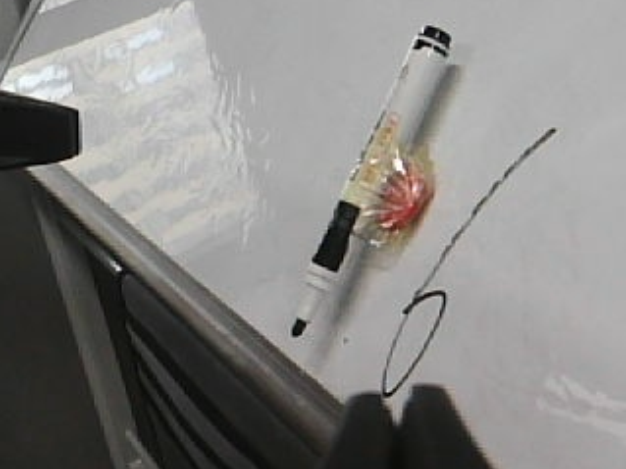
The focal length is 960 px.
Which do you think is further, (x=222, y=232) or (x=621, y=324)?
(x=222, y=232)

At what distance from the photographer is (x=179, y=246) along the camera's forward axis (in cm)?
55.4

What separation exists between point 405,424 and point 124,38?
655 millimetres

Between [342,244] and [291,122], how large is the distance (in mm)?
120

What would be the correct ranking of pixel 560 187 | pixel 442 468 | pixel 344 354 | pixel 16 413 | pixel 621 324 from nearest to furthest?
pixel 442 468, pixel 621 324, pixel 560 187, pixel 344 354, pixel 16 413

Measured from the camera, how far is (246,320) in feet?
1.545

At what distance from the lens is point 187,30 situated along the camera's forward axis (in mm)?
636

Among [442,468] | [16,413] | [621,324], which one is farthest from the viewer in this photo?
[16,413]

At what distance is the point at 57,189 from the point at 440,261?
1.334 ft

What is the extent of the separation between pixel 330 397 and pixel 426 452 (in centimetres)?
31.0

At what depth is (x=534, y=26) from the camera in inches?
14.75

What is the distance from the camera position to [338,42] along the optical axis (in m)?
0.486

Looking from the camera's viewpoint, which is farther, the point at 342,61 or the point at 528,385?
the point at 342,61

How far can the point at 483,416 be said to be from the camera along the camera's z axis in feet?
1.095

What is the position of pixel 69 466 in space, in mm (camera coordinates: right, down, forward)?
(-300, 287, 1247)

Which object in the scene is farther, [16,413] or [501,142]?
[16,413]

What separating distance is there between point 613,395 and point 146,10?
503 millimetres

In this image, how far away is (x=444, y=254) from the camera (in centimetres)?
37.5

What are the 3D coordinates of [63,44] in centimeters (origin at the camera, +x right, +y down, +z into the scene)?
(-20.5, -15.8, 81.5)

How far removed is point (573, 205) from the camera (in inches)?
13.11

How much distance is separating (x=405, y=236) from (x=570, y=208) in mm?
82

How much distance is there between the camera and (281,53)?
528mm

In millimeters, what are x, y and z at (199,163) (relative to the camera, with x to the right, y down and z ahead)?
(-66, -41, 568)
